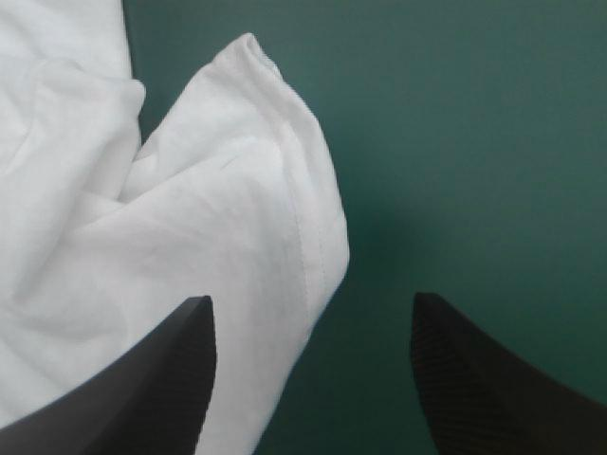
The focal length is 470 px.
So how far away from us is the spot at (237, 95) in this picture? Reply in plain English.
Measured from the camera, the spot at (237, 95) is 18.4 cm away.
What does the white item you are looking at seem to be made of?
It seems to be made of thin, soft fabric.
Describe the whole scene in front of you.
A white piece of cloth with folds and a hemmed edge covers much of the left side of the view. It rests on a plain dark green surface that is bare on the right. The blurry black fingers of my gripper reach in from the bottom, open and not holding anything.
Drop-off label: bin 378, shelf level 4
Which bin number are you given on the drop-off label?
The label gives bin 378.
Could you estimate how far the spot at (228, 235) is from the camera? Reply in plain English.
The camera sees the spot at (228, 235) at a depth of 18.4 cm.
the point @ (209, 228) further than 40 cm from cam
nope
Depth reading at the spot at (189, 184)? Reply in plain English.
Looking through the camera, the spot at (189, 184) is about 18.2 cm away.
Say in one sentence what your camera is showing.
A crumpled white cloth lies on a dark green surface, with the two dark tips of my gripper showing at the bottom.
